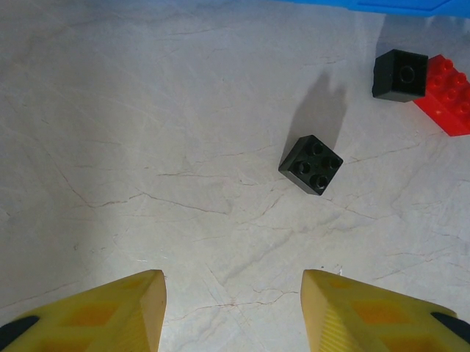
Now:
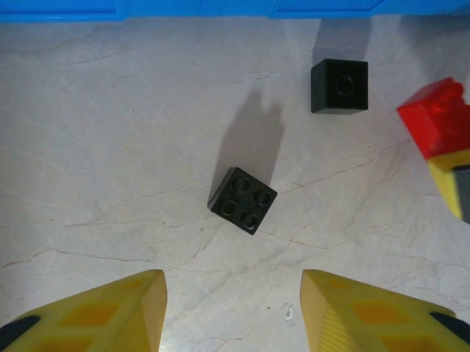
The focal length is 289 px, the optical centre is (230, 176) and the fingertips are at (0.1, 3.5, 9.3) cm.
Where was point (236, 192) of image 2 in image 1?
[311, 156]
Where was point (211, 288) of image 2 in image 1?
[275, 243]
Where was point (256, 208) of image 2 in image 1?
[326, 171]
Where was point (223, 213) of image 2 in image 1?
[300, 172]
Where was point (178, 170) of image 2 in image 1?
[256, 135]
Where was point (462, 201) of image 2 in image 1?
out of view
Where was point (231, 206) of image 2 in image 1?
[307, 166]
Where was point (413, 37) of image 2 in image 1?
[459, 40]
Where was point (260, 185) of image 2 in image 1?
[329, 152]
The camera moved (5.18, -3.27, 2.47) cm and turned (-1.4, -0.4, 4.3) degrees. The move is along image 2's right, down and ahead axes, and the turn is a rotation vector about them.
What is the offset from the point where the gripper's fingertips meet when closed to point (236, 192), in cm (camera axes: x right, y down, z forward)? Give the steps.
In image 1: (311, 156)
Lens distortion: small
With the camera's turn undone = (311, 156) rotated by (1.4, 0.4, -4.3) degrees = (311, 143)
Disparity in x = 311 - 236 = 75 px
Pixels from centre = 311 - 230 = 81 px
Depth = (focal length · move right - pixels from centre · move ahead) / disparity = (289 · 5.18 - 81 · 2.47) / 75 = (1497.02 - 200.07) / 75 = 1296.95 / 75 = 17.3 cm
Right of the camera = (x - centre x) · depth / focal length = (236 - 230) · 17.3 / 289 = 0.4 cm
Down from the camera = (y - centre y) · depth / focal length = (192 - 176) · 17.3 / 289 = 1.0 cm
Offset = (right, down, depth) - fingertips = (0.4, 1.0, 17.3) - (0.1, 3.5, 9.3) = (0.3, -2.5, 8.0) cm
Would closing now pinch that exact spot? no
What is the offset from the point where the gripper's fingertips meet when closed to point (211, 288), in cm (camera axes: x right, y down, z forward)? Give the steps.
In image 1: (275, 243)
Lens distortion: small
With the camera's turn undone = (275, 243) rotated by (1.4, 0.4, -4.3) degrees = (281, 232)
Disparity in x = 281 - 211 = 70 px
Pixels from centre = 281 - 230 = 51 px
Depth = (focal length · move right - pixels from centre · move ahead) / disparity = (289 · 5.18 - 51 · 2.47) / 70 = (1497.02 - 125.97) / 70 = 1371.05 / 70 = 19.6 cm
Right of the camera = (x - centre x) · depth / focal length = (211 - 230) · 19.6 / 289 = -1.3 cm
Down from the camera = (y - centre y) · depth / focal length = (288 - 176) · 19.6 / 289 = 7.6 cm
Offset = (right, down, depth) - fingertips = (-1.3, 7.6, 19.6) - (0.1, 3.5, 9.3) = (-1.4, 4.1, 10.3) cm
Would closing now pinch that exact spot? no
